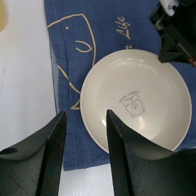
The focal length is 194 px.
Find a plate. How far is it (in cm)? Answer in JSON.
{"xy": [136, 101], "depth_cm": 36.0}
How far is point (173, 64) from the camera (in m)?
0.400
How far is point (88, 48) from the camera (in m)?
0.388
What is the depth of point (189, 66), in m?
0.403
